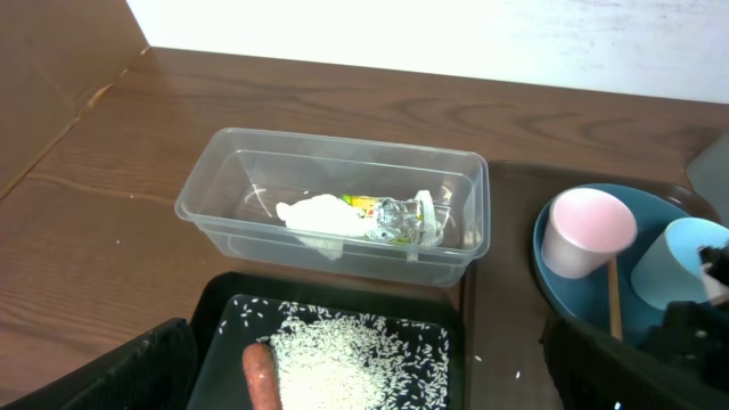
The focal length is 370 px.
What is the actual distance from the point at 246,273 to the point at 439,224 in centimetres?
22.2

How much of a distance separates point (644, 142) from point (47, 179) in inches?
34.66

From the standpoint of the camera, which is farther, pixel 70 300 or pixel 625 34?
pixel 625 34

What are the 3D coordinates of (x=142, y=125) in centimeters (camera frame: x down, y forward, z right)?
(-12.9, 59.4, -36.3)

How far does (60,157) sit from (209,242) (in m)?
0.308

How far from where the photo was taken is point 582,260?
0.367 m

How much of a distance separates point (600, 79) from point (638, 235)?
0.970ft

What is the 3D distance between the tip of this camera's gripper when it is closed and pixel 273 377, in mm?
300

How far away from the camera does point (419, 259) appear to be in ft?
1.200

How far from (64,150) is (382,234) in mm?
521

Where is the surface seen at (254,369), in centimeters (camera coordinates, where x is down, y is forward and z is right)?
(15.5, 34.8, -10.6)

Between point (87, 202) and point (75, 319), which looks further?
point (87, 202)

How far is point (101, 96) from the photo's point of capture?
64.2 centimetres

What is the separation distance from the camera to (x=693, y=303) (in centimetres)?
22.3

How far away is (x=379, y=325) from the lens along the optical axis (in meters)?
0.395

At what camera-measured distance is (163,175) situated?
20.89 inches

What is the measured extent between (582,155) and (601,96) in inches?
5.96

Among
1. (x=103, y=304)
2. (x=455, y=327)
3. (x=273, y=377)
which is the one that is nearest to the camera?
(x=273, y=377)

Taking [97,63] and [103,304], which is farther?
[97,63]

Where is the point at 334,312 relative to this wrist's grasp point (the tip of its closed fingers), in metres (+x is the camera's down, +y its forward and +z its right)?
(0.083, 0.309, -0.035)

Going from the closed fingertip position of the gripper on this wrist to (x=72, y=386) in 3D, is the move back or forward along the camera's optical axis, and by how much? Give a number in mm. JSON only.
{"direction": "back", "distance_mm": 35}

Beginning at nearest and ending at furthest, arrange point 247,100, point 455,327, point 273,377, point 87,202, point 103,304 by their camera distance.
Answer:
point 273,377 → point 455,327 → point 103,304 → point 87,202 → point 247,100

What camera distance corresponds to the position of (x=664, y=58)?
0.553 meters

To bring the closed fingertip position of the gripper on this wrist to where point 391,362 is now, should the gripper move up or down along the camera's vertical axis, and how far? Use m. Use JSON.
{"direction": "down", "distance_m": 0.125}

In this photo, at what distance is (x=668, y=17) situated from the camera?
0.510 metres

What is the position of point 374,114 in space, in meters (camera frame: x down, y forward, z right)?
(-0.147, 0.596, 0.011)

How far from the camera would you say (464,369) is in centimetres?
36.5
